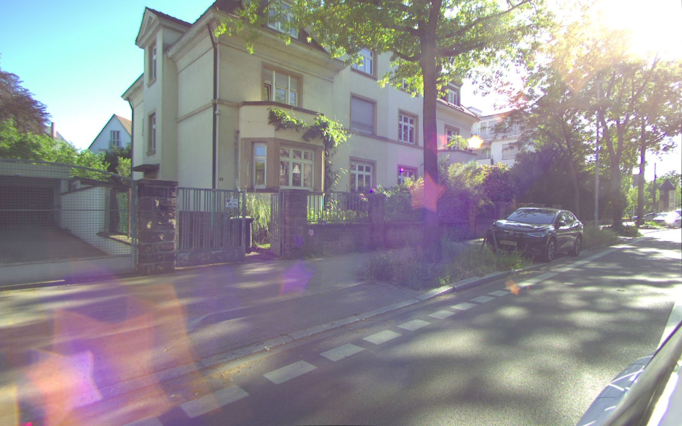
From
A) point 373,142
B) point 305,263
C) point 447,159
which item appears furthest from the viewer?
point 447,159

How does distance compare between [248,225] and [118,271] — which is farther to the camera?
[248,225]

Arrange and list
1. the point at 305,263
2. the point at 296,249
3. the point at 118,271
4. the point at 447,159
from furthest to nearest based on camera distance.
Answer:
the point at 447,159 → the point at 296,249 → the point at 305,263 → the point at 118,271

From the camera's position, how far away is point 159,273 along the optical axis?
698 cm

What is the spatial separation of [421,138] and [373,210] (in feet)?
39.7

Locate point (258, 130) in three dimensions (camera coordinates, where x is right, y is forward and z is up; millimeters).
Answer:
(-2937, 13348, 2856)

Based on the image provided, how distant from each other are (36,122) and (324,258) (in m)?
44.4

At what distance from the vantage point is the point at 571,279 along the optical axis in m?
7.85

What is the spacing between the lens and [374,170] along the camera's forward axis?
63.1ft

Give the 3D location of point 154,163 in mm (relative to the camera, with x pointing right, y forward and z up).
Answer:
(-8130, 15756, 1952)

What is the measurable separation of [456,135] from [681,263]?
46.9 feet

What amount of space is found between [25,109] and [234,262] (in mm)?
43429

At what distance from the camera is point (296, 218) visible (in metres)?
9.38

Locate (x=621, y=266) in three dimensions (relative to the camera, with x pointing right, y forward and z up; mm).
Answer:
(7869, 9744, -1533)

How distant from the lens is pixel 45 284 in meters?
5.93

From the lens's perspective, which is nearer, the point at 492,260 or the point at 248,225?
the point at 492,260

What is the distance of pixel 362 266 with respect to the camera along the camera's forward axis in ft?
27.1

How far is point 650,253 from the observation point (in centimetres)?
1244

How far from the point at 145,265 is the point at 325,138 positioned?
382 inches

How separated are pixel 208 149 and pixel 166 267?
7597mm

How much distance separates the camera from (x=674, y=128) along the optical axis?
29.2m

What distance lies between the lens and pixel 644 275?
8328mm

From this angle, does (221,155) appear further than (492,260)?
Yes
